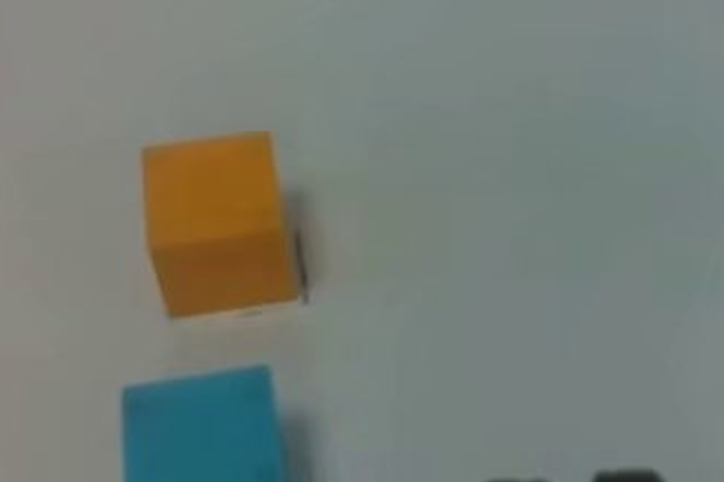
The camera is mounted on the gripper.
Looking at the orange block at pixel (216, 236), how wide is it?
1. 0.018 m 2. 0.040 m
2

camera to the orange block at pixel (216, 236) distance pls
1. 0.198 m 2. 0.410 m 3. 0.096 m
2

